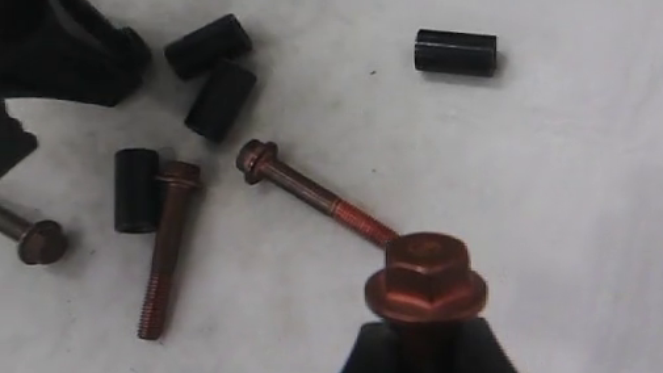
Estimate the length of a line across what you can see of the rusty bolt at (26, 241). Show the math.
True size ≈ 1.6 cm
Edges: (21, 260), (32, 223)
Apparent size = √((32 − 21)² + (260 − 223)²) = 39 px
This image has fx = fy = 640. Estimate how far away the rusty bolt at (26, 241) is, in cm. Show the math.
Depth = focal length × true size ÷ apparent size = 640 × 1.6 ÷ 39 = 26.3 cm
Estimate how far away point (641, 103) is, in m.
0.265
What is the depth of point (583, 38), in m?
0.273
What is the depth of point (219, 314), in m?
0.264
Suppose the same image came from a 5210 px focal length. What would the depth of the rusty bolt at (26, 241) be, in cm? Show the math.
Depth = focal length × true size ÷ apparent size = 5210 × 1.6 ÷ 39 = 213.7 cm
